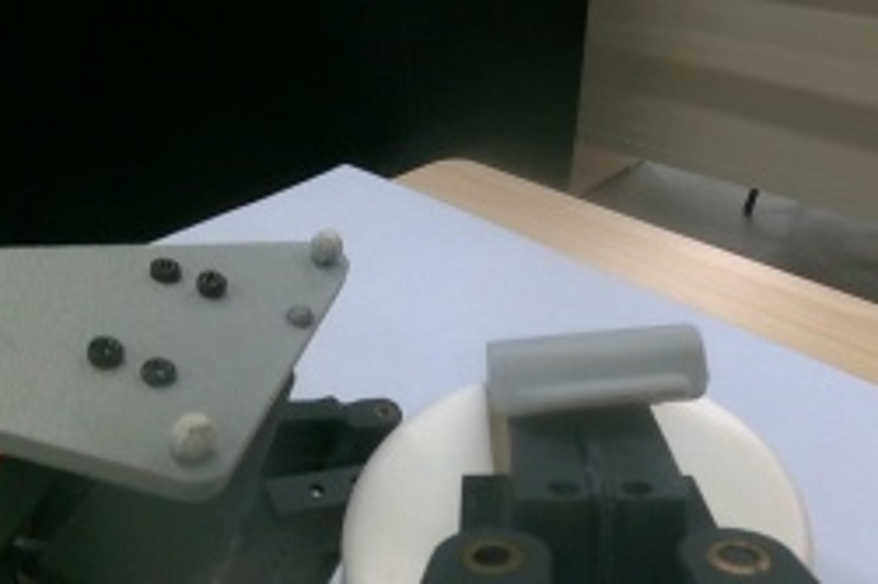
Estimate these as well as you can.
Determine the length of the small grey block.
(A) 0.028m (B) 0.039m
A
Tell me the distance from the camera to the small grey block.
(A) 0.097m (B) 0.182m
A
